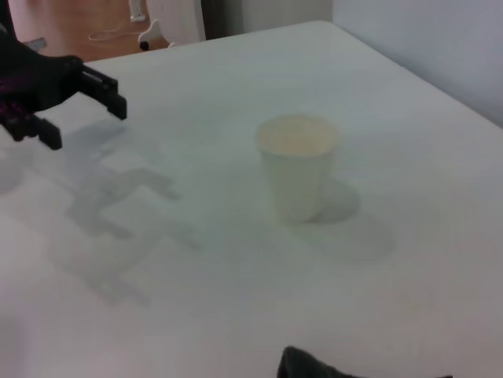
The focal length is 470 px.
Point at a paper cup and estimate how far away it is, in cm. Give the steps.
Location: (297, 145)
Edges: (297, 116), (297, 221)
Apparent size = 221 - 116 = 105 px
True size ≈ 9.6 cm
Distance from the camera = focal length × true size / apparent size = 470 × 9.6 / 105 = 43.0 cm
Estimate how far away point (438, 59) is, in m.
0.634
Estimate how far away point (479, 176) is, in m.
0.480
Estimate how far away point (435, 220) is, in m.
0.432
